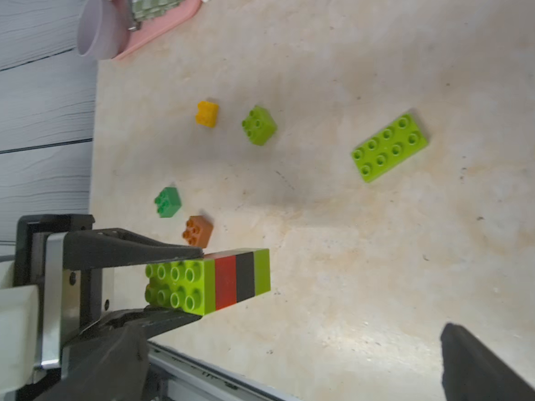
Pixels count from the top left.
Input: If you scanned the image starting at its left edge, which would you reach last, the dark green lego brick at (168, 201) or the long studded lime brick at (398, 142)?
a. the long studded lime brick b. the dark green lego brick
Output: a
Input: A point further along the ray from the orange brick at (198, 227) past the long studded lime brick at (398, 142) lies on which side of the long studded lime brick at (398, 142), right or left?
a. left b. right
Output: b
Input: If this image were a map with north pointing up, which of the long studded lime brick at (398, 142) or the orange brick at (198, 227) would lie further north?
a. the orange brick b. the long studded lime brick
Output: b
